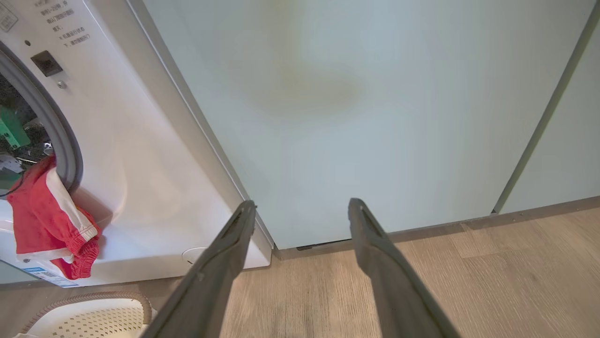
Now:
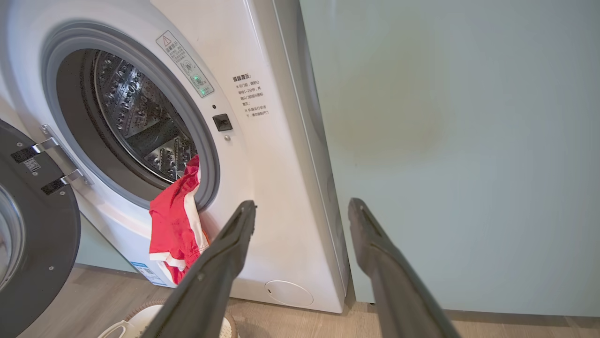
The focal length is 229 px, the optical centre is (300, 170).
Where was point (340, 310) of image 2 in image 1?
[267, 262]
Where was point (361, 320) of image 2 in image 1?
[290, 267]
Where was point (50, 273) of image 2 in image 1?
out of view
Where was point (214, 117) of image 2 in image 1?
[34, 58]
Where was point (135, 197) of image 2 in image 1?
out of view
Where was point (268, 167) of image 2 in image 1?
[121, 114]
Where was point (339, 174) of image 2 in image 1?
[208, 110]
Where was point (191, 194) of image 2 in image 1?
[52, 170]
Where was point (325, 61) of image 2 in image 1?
out of view
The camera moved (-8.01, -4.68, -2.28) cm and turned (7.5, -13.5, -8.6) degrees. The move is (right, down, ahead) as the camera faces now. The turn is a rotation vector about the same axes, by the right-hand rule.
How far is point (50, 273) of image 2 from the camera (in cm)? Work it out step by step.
Same point in image 1: out of view, so can't triangulate
Depth by eye ≈ 42.8 cm
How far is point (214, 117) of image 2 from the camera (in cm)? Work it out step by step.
Same point in image 1: (34, 58)
Lens distortion: too large to triangulate
Depth by eye ≈ 30.2 cm
